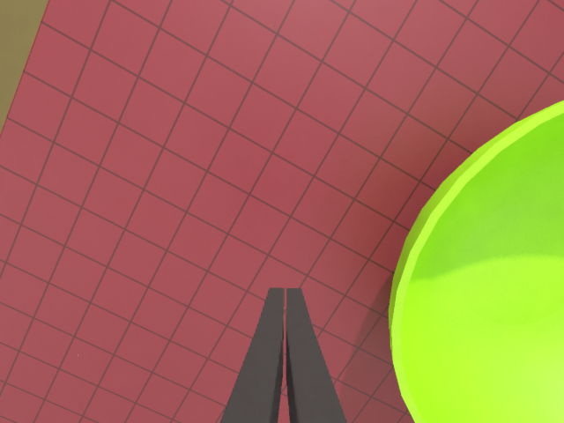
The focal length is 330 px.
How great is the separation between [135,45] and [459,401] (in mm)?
213

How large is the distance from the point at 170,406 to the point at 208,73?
0.575ft

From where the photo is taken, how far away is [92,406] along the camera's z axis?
181 millimetres

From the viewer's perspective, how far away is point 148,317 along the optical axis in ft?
0.55

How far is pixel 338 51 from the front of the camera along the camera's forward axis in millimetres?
141

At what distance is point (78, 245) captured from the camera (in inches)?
6.31

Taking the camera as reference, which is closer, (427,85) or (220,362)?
(427,85)

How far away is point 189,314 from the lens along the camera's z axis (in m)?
0.17

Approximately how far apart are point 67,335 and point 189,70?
0.487ft

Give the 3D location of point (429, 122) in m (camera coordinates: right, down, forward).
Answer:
(0.067, -0.040, 0.148)

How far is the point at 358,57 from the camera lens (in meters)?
0.14

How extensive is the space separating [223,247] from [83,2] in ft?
0.40

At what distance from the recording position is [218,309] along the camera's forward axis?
16.8 centimetres

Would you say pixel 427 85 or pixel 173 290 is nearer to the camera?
pixel 427 85

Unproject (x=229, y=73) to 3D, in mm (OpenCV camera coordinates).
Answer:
(-23, -60, 143)

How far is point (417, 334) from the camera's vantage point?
0.15 metres
